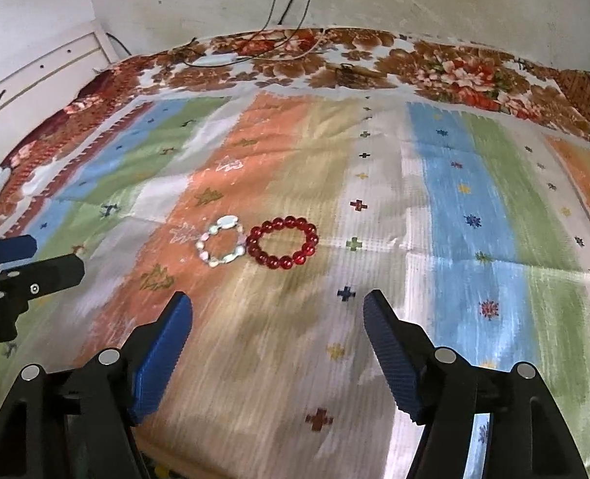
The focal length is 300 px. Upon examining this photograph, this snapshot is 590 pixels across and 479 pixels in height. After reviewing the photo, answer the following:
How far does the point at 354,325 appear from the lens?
24.2 cm

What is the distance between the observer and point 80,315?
0.251m

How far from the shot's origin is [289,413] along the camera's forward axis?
0.646 ft

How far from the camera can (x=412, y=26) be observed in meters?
0.705

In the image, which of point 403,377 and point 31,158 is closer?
point 403,377

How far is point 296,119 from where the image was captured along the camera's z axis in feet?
1.644

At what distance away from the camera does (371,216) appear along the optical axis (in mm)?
324

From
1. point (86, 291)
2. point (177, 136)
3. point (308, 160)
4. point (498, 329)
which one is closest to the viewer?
point (498, 329)

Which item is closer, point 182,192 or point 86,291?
point 86,291

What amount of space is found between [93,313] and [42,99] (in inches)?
37.94

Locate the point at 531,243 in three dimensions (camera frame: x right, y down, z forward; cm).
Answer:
(28.6, 0.9, 27.9)

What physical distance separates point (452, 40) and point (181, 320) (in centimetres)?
103.4

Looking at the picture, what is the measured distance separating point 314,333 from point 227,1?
1.049 metres

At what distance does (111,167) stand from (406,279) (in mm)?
501

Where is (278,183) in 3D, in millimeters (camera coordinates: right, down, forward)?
(-21, -73, 383)

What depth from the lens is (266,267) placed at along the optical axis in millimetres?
293

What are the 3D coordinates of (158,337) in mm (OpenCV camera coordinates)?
(-43, 31, 84)

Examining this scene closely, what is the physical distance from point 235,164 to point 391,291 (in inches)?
11.14

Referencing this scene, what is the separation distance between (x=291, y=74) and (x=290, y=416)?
0.733 meters

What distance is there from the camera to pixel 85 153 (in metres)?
0.516

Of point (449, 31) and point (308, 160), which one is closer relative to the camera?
point (308, 160)

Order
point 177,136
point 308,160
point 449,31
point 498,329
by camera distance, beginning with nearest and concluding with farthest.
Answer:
point 498,329 < point 308,160 < point 177,136 < point 449,31

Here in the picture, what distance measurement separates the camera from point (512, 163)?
0.392 metres
